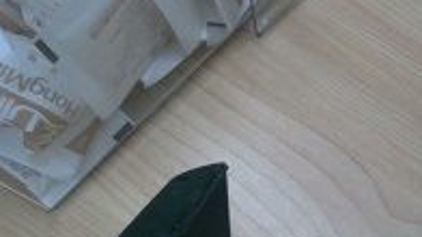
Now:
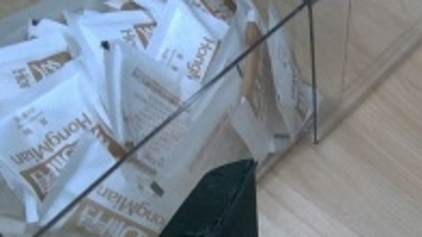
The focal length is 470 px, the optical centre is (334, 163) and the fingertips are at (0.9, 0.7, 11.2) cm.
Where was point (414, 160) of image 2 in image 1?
[370, 49]
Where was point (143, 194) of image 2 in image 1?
[36, 68]
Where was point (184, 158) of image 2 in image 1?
[82, 18]
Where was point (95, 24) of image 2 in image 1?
out of view
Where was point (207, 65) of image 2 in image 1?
out of view
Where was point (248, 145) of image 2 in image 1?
[172, 24]
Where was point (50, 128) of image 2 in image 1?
out of view
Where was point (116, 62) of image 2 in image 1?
out of view
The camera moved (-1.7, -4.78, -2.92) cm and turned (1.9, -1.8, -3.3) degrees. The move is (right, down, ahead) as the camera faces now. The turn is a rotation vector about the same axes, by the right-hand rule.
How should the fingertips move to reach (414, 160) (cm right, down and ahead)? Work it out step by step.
Match in image 1: (370, 49)
Lens distortion: small
Corrected for the turn = (370, 49) rotated by (-1.9, 1.8, 3.3) degrees = (391, 68)
Shift in y = 68 - 160 = -92 px
Pixels from centre = 68 - 163 = -95 px
Depth = (focal length * move down - pixels from centre * move ahead) / shift = (470 * (-4.78) - (-95) * (-2.92)) / (-92) = (-2246.6 - 277.4) / (-92) = -2524 / (-92) = 27.4 cm
Right of the camera = (x - centre x) * depth / focal length = (414 - 334) * 27.4 / 470 = 4.7 cm
Down from the camera = (y - centre y) * depth / focal length = (160 - 163) * 27.4 / 470 = -0.2 cm
From the fingertips = (right, down, depth) - fingertips = (4.7, -0.2, 27.4) - (0.9, 0.7, 11.2) = (3.8, -0.9, 16.2) cm
Between the fingers? no
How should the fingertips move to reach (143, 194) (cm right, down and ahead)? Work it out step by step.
Match in image 1: (36, 68)
Lens distortion: small
Corrected for the turn = (36, 68) rotated by (-1.9, 1.8, 3.3) degrees = (63, 70)
Shift in y = 70 - 194 = -124 px
Pixels from centre = 70 - 163 = -93 px
Depth = (focal length * move down - pixels from centre * move ahead) / shift = (470 * (-4.78) - (-93) * (-2.92)) / (-124) = (-2246.6 - 271.56) / (-124) = -2518.16 / (-124) = 20.3 cm
Right of the camera = (x - centre x) * depth / focal length = (143 - 334) * 20.3 / 470 = -8.2 cm
Down from the camera = (y - centre y) * depth / focal length = (194 - 163) * 20.3 / 470 = 1.3 cm
From the fingertips = (right, down, depth) - fingertips = (-8.2, 1.3, 20.3) - (0.9, 0.7, 11.2) = (-9.1, 0.6, 9.1) cm
Between the fingers? no
